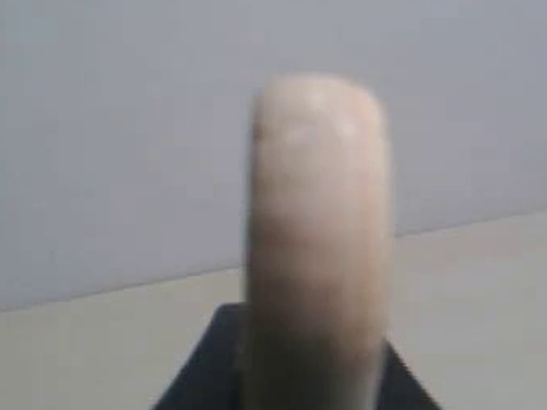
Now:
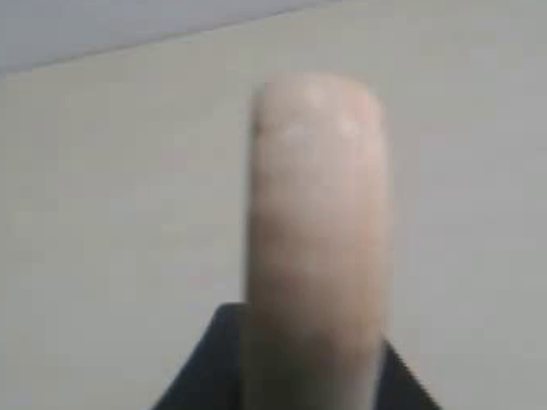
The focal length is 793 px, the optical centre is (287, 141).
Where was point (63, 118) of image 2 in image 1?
[43, 360]
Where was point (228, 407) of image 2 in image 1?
on the gripper
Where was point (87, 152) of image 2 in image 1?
[55, 396]
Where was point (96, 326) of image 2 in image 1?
out of view
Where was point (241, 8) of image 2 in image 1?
[209, 264]
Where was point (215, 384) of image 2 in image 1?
on the gripper
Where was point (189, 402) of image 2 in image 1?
on the gripper
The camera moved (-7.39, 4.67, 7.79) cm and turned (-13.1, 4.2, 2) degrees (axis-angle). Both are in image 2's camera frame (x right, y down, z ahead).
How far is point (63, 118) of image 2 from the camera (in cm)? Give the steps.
Same point in image 1: (43, 360)
Lens distortion: small
Corrected for the turn = (43, 360) rotated by (13.1, -4.2, -2) degrees = (-7, 186)
Disparity in x = -7 - 63 = -70 px
Pixels from centre = -7 - 287 = -294 px
Depth = (focal length · move right - pixels from centre · move ahead) / disparity = (793 · (-7.39) - (-294) · 7.79) / (-70) = (-5860.27 - (-2290.26)) / (-70) = -3570.01 / (-70) = 51.0 cm
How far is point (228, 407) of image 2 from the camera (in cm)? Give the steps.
Same point in image 1: it moves with the camera, so can't triangulate
Estimated depth ≈ 8.6 cm
